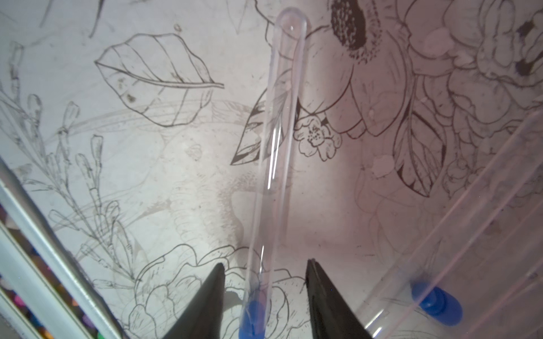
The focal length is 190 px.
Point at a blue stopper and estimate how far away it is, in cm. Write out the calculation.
Position in the image: (255, 311)
Endpoints: (241, 319), (263, 320)
Span in pixels = √((263 - 241)² + (320 - 319)²) = 22 px
Physical span ≈ 1.3 cm
Depth = focal length × physical span / span in pixels = 190 × 1.3 / 22 = 11.2 cm
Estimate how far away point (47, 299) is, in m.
0.117
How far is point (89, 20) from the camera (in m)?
0.086
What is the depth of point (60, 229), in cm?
10.8
